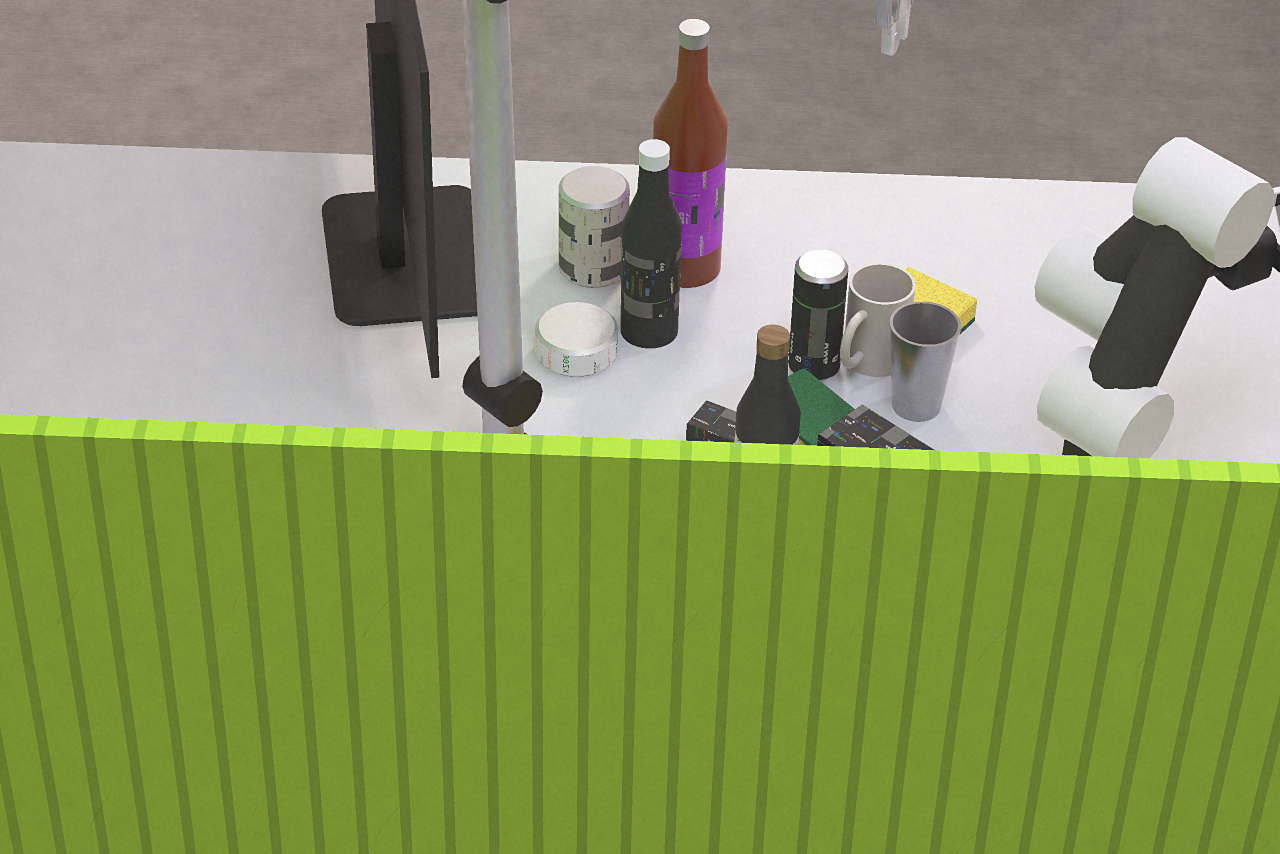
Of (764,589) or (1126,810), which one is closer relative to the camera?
(764,589)

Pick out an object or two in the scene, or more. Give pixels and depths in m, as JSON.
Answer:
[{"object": "can", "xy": [591, 225], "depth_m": 2.980}]

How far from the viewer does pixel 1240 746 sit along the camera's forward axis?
215.4cm

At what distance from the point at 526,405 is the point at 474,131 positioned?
0.32m

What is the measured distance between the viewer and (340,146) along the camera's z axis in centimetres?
458.0

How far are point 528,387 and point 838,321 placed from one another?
1.150ft

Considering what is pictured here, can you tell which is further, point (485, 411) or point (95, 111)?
point (95, 111)

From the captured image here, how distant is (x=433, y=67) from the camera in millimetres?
4750

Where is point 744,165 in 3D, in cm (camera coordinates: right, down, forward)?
(16.5, -41.3, 456.3)

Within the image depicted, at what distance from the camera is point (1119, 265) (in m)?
2.59

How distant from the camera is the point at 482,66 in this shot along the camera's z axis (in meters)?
2.47

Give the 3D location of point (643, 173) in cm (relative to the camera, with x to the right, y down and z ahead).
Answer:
(0.3, -24.9, 284.4)

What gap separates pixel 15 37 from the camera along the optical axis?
4.79 metres

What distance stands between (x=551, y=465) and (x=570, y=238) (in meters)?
1.03

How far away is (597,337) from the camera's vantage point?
2924mm

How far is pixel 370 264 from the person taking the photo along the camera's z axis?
3046 millimetres

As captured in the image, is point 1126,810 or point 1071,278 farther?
point 1071,278

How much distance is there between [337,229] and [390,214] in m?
0.11
